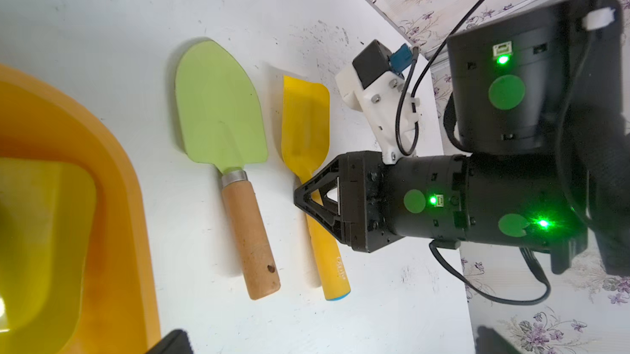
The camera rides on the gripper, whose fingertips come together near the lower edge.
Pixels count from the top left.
The side-to-side move that centers the gripper on the green blade at x=217, y=99 is 9.6cm left.
Counting only the direction the gripper points, the green blade at x=217, y=99 is ahead of the jaw tips by 16.8cm.
